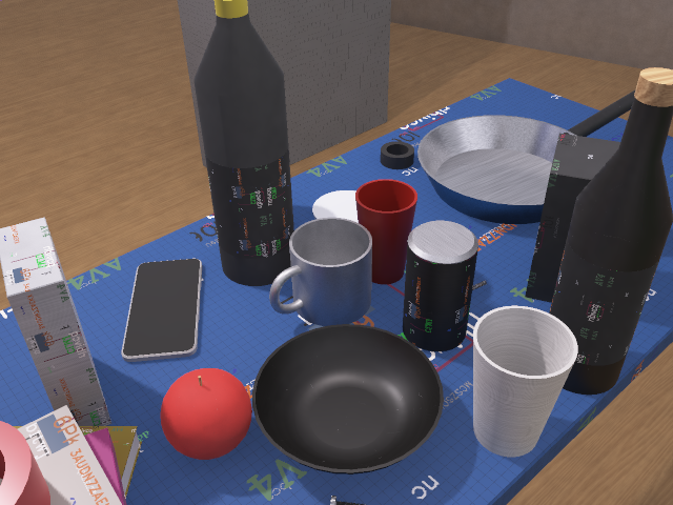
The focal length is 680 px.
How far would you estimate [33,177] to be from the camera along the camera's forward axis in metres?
2.69

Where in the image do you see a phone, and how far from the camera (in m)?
[163,310], 0.735 m

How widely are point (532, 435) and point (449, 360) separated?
5.12 inches

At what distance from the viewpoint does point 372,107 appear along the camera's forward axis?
114.15 inches

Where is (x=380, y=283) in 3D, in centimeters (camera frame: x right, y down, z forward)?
(5.0, 3.5, 77.6)

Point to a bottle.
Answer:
[617, 241]

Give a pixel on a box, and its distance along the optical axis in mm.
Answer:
(51,321), 536 mm

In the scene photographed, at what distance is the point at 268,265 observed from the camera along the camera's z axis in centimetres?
76.4

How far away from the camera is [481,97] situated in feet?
3.81

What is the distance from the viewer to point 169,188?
2.60 m

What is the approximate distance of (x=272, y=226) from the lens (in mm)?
736

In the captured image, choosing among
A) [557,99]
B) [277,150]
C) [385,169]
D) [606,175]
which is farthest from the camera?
[557,99]

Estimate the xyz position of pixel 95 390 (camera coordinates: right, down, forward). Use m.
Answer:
(-0.211, 0.121, 0.596)

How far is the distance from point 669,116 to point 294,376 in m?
0.39

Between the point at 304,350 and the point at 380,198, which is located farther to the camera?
the point at 380,198

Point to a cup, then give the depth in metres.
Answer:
(512, 396), 0.532 metres

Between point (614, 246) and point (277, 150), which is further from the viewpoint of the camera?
point (277, 150)

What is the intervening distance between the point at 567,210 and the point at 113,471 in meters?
0.48

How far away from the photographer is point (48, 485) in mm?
496

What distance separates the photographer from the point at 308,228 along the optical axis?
29.05 inches

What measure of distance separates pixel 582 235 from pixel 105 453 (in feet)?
1.39
